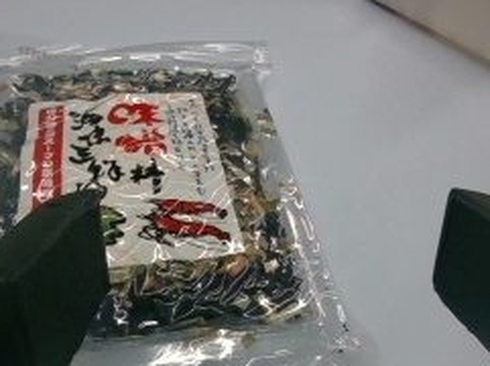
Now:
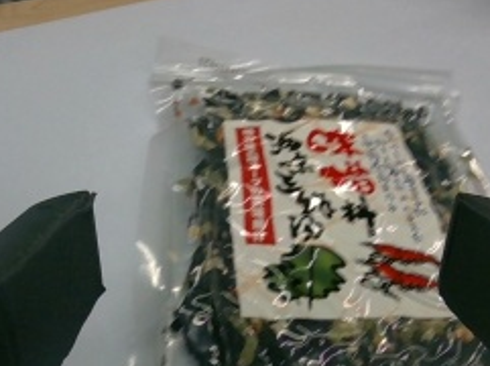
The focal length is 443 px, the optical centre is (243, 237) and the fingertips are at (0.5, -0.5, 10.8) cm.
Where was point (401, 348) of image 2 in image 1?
[166, 286]
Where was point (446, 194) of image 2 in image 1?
[238, 150]
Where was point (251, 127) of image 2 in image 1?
[55, 106]
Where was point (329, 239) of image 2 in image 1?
[113, 199]
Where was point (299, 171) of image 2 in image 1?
[96, 142]
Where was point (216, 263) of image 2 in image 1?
out of view
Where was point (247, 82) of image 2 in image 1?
[60, 66]
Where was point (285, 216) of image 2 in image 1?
[73, 183]
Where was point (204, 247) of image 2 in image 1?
out of view
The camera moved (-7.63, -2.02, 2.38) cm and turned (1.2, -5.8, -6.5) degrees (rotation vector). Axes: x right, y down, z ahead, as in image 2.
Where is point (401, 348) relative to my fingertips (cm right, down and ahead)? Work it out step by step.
Same point in image 1: (166, 286)
Lens distortion: small
With the camera's turn undone = (166, 286) rotated by (-1.2, 5.8, 6.5) degrees = (206, 288)
Parallax in x = 206 - 401 = -195 px
Pixels from centre = 206 - 243 = -37 px
Depth = (focal length * move right - pixels from centre * move ahead) / parallax = (443 * (-7.63) - (-37) * 2.38) / (-195) = (-3380.09 - (-88.06)) / (-195) = -3292.03 / (-195) = 16.9 cm
Right of the camera = (x - centre x) * depth / focal length = (401 - 243) * 16.9 / 443 = 6.0 cm
Down from the camera = (y - centre y) * depth / focal length = (348 - 237) * 16.9 / 443 = 4.2 cm
From the fingertips = (right, down, depth) - fingertips = (6.0, 4.2, 16.9) - (0.5, -0.5, 10.8) = (5.5, 4.7, 6.1) cm
Is that point where the fingertips would close? no
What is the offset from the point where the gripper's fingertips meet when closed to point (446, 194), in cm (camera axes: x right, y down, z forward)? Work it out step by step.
Same point in image 1: (238, 150)
Lens distortion: small
With the camera's turn undone = (238, 150) rotated by (-1.2, 5.8, 6.5) degrees = (292, 162)
Parallax in x = 292 - 446 = -154 px
Pixels from centre = 292 - 243 = 49 px
Depth = (focal length * move right - pixels from centre * move ahead) / parallax = (443 * (-7.63) - 49 * 2.38) / (-154) = (-3380.09 - 116.62) / (-154) = -3496.71 / (-154) = 22.7 cm
Right of the camera = (x - centre x) * depth / focal length = (446 - 243) * 22.7 / 443 = 10.4 cm
Down from the camera = (y - centre y) * depth / focal length = (194 - 237) * 22.7 / 443 = -2.2 cm
From the fingertips = (right, down, depth) - fingertips = (10.4, -2.2, 22.7) - (0.5, -0.5, 10.8) = (9.9, -1.7, 11.9) cm
Is that point where the fingertips would close? no
